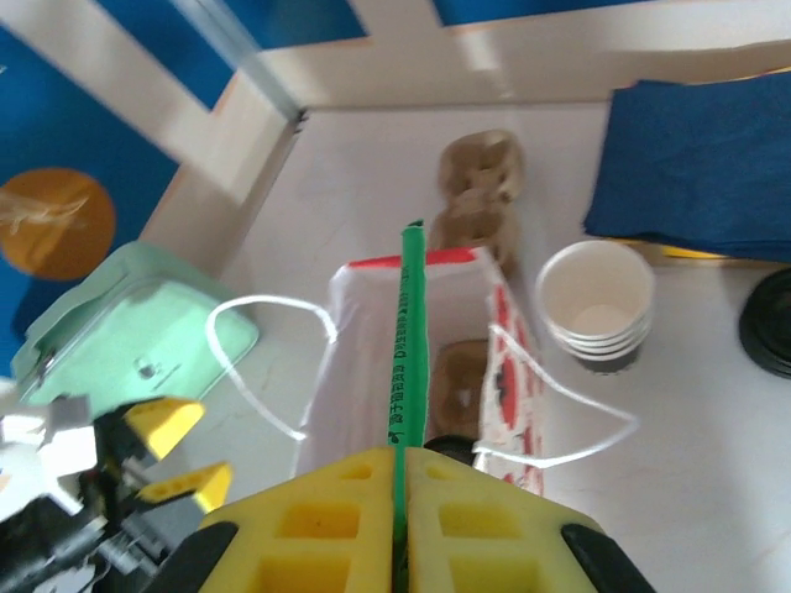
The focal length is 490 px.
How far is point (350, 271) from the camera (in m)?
0.381
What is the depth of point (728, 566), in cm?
40.6
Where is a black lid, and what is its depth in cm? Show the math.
Pixel: (773, 324)
Edge pixels: (764, 278), (764, 368)
Size in pixels = 368 - 278 = 90 px
Physical size: about 8.1 cm
Distance from the camera = focal length * physical size / size in pixels = 490 * 8.1 / 90 = 44.1 cm
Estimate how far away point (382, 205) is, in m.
0.758
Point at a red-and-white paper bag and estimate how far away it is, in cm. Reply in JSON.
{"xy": [359, 358], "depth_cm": 40.4}
